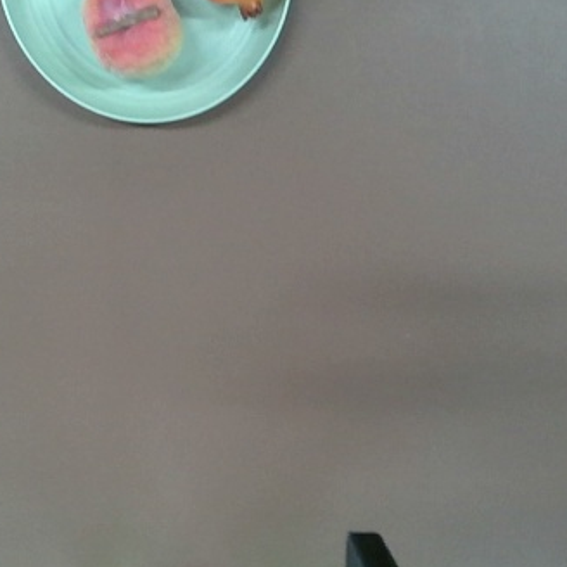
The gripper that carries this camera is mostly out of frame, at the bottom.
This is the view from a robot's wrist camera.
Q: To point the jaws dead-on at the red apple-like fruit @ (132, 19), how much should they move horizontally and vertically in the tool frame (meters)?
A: 0.034 m to the left, 0.224 m up
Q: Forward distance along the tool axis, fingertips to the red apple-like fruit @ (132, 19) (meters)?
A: ~0.340 m
